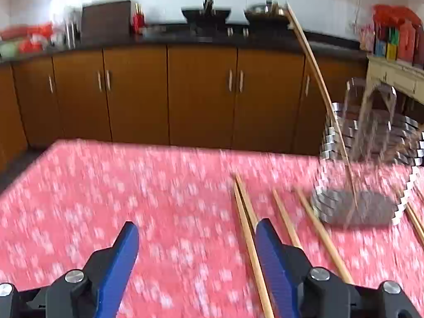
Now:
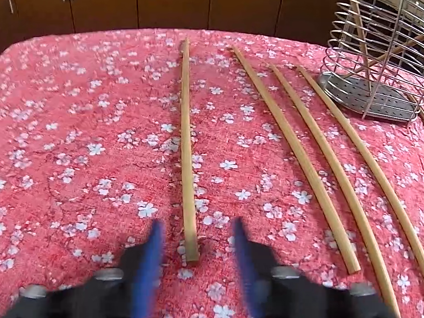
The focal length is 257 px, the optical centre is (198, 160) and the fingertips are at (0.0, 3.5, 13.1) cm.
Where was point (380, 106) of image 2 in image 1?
[360, 215]
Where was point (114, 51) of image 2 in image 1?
[147, 170]
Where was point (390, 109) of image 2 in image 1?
[371, 216]
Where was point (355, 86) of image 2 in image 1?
[340, 200]
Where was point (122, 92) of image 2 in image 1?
[152, 212]
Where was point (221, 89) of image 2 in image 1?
[228, 215]
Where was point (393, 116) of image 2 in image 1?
[373, 222]
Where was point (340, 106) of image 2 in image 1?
[324, 223]
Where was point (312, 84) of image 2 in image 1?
[304, 204]
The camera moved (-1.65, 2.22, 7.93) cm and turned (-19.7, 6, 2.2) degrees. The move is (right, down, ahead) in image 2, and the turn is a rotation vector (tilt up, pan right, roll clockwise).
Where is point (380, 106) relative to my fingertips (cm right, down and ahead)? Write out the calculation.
Match in image 1: (360, 215)
Lens distortion: too large to triangulate
Estimated depth ≈ 22.7 cm
Right of the camera ≈ 20.1 cm
Down from the camera ≈ -6.0 cm
From the fingertips = (right, down, depth) - fingertips = (20.1, -6.0, 22.7) - (0.0, 3.5, 13.1) = (20.1, -9.5, 9.6) cm
If I closed now, would that point be between the fingertips? no
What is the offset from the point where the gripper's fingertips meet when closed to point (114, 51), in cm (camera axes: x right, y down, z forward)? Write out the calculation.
Match in image 1: (147, 170)
Lens distortion: too large to triangulate
Estimated depth ≈ 27.4 cm
Right of the camera ≈ -10.0 cm
Down from the camera ≈ -13.0 cm
From the fingertips = (right, down, depth) - fingertips = (-10.0, -13.0, 27.4) - (0.0, 3.5, 13.1) = (-10.0, -16.5, 14.3) cm
If I closed now, would that point be between the fingertips? no
